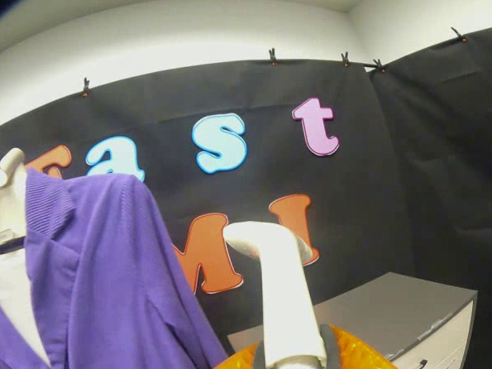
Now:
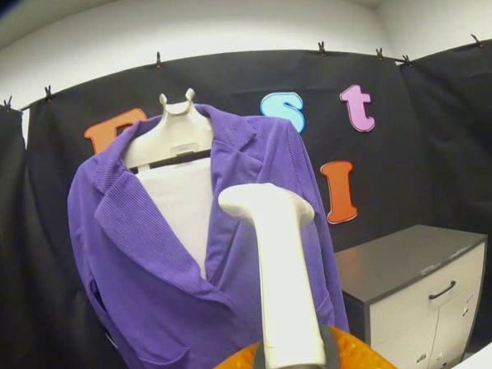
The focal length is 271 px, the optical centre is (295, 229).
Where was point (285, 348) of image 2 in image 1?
on the gripper
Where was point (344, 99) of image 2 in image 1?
[298, 117]
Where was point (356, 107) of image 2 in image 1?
[314, 126]
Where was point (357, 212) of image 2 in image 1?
[319, 254]
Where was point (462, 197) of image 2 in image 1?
[448, 226]
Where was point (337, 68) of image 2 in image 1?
[291, 79]
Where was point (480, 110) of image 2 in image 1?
[466, 119]
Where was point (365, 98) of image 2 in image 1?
[326, 113]
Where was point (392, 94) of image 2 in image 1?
[360, 107]
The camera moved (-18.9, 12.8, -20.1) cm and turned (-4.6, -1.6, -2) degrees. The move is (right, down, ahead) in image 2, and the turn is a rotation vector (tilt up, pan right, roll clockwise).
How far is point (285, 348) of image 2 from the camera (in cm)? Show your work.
In image 1: it moves with the camera, so can't triangulate
Depth by eye ≈ 10.5 cm
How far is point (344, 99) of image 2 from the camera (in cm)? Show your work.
In image 1: (298, 117)
Lens distortion: too large to triangulate
Depth by eye ≈ 125.0 cm
